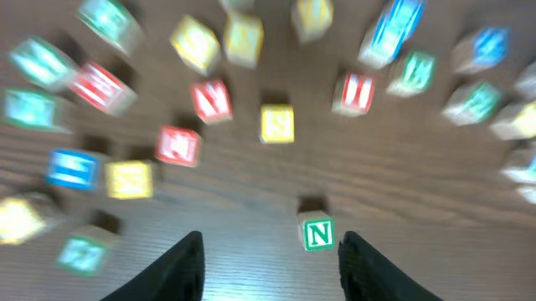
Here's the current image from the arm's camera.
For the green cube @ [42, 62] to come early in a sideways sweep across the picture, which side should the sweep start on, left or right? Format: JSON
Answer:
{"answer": "left"}
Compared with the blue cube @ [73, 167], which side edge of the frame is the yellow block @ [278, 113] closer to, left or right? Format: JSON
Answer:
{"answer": "right"}
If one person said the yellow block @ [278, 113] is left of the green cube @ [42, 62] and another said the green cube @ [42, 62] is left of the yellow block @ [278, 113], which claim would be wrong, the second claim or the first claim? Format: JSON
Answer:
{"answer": "the first claim"}
